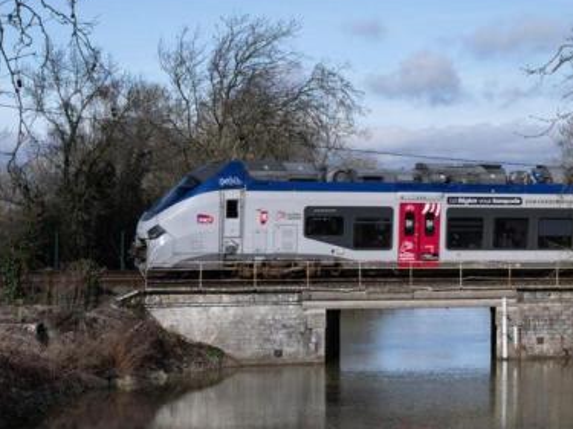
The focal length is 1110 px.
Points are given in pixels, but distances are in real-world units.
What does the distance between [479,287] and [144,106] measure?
19925 millimetres

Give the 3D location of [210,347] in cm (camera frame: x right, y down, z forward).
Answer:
(-219, 383, 3217)

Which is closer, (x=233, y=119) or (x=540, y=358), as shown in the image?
(x=540, y=358)

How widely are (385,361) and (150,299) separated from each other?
7494 millimetres

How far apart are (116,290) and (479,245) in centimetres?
1069

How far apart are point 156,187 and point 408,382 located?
19.7 metres

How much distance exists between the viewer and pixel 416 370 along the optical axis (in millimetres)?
31475

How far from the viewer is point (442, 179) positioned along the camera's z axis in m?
32.6

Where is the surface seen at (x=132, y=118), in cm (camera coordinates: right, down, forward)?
(-618, -387, 4519)

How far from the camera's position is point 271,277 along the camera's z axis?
105 ft

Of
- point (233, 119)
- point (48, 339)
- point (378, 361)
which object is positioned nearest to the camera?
point (48, 339)

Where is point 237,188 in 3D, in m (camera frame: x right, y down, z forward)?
(-1.35, -0.72, 31.04)

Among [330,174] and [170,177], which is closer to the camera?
[330,174]

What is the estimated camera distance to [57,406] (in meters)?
24.3

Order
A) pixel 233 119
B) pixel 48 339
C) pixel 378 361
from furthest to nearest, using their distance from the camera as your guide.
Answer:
1. pixel 233 119
2. pixel 378 361
3. pixel 48 339

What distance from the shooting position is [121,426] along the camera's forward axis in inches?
896

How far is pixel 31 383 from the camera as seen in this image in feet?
81.5

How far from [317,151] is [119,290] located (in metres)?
14.8

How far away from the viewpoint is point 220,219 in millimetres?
31164

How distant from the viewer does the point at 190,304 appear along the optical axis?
32.0 metres

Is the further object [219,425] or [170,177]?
[170,177]

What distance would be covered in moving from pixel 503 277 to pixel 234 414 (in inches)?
458

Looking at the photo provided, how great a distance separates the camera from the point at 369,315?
55.8m
